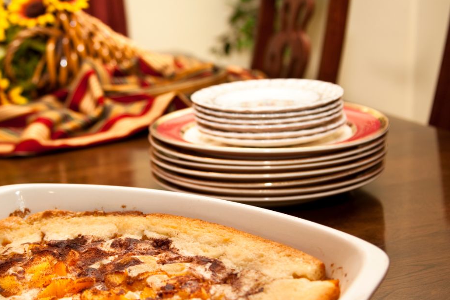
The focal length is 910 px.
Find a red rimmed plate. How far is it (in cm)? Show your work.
Pixel: (356, 134)
Opposite edges: (153, 136), (386, 131)
Span in the image = √((386 - 153)² + (136 - 131)²) = 233 px
Real span ≈ 24.6 cm
Distance = focal length × real span / span in the image = 910 × 24.6 / 233 = 96.1 cm
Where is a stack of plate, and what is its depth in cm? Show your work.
Pixel: (269, 142)
Opposite edges: (151, 147), (384, 139)
Span in the image = √((384 - 151)² + (147 - 139)²) = 233 px
Real span ≈ 23.7 cm
Distance = focal length × real span / span in the image = 910 × 23.7 / 233 = 92.6 cm
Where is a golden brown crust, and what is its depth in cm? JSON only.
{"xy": [134, 251], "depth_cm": 75.1}
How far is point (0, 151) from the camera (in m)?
1.193
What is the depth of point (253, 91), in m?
1.037
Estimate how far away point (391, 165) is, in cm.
104.2
